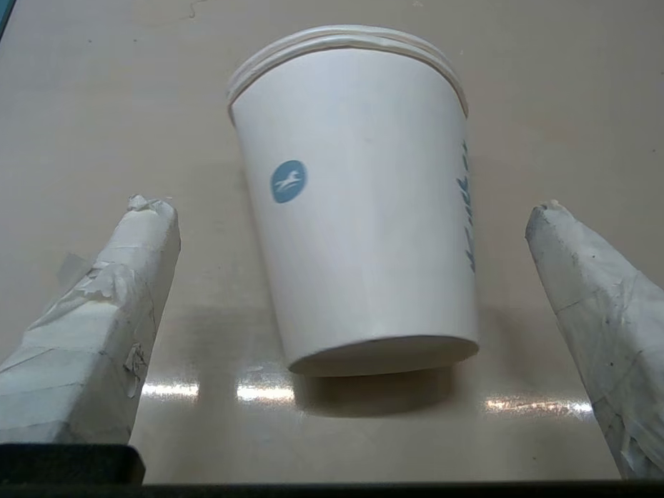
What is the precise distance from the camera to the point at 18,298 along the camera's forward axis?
156 millimetres

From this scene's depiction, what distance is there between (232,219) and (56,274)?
65 mm

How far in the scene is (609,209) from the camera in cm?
18.0

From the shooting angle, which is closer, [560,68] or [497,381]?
[497,381]

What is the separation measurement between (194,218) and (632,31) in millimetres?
230

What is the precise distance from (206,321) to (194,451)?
0.040 m

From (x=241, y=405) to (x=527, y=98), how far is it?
17.5 centimetres

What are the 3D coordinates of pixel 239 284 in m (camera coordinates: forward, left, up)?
(0.160, 0.032, -0.012)

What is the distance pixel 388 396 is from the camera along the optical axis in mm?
144

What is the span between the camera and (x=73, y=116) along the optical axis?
0.197 meters

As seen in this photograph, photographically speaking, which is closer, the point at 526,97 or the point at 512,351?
the point at 512,351

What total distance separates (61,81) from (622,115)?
0.251 m

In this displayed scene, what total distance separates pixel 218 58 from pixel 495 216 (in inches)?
5.70

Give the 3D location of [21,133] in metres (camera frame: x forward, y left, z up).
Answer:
(0.193, 0.132, 0.049)

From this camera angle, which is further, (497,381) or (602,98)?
(602,98)

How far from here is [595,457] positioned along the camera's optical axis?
138 millimetres

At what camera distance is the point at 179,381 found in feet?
0.472

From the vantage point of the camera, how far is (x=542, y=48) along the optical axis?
0.225 metres

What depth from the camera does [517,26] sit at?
0.232 m

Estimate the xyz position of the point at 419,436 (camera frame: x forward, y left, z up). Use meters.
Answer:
(0.138, -0.026, -0.055)

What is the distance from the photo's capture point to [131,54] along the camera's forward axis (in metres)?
0.217
